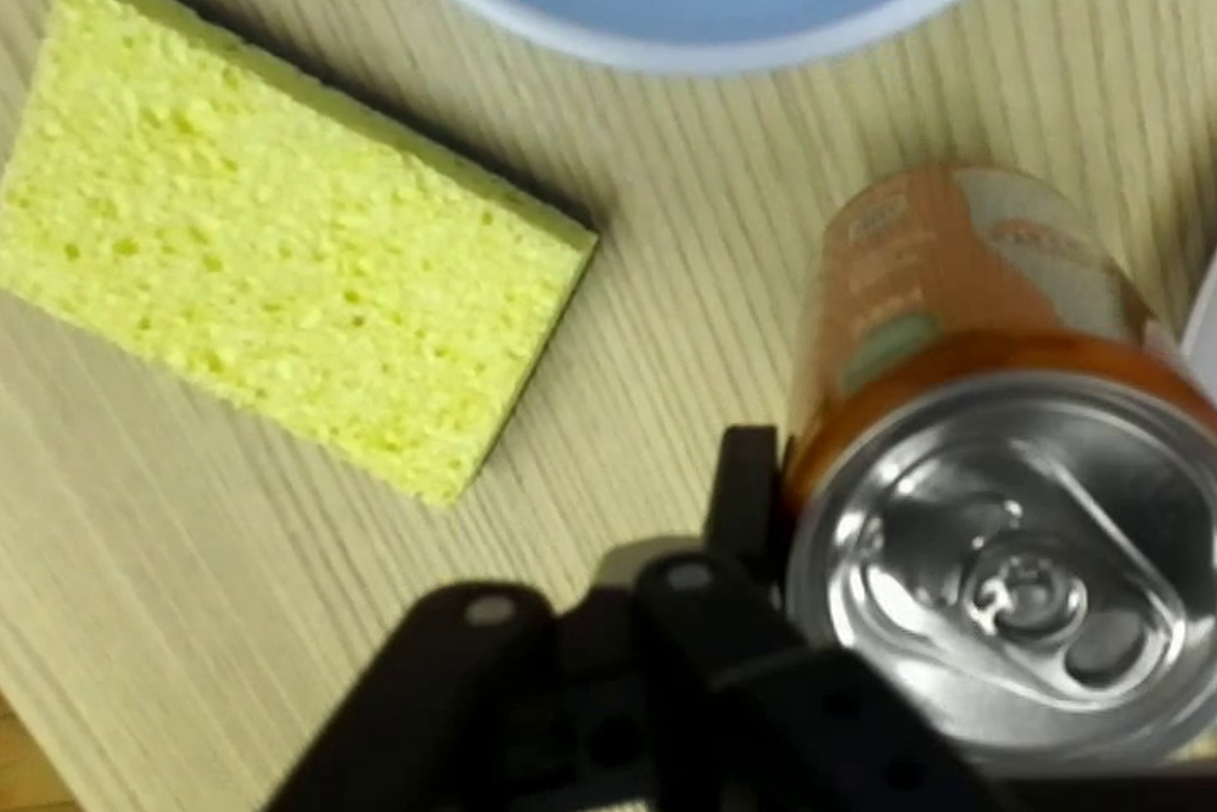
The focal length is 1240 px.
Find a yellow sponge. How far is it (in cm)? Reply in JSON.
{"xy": [296, 233], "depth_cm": 24.7}
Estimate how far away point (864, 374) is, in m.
0.143
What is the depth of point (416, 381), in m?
0.256
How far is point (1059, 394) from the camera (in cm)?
13.4
